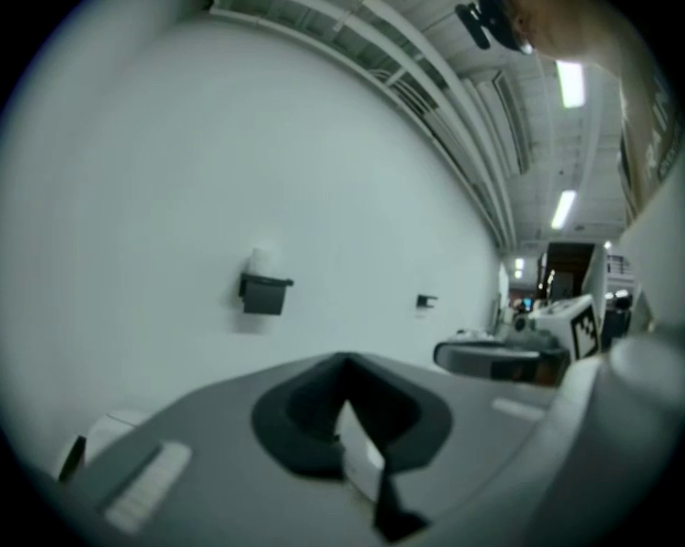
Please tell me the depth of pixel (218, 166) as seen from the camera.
About 458 millimeters.
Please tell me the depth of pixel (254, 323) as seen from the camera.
About 579 millimeters.
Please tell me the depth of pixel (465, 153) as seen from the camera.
About 1207 millimeters.
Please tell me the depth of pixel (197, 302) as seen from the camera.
About 465 millimeters.
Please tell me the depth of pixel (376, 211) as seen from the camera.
About 862 millimeters.
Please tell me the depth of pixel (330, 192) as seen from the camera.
About 710 millimeters.
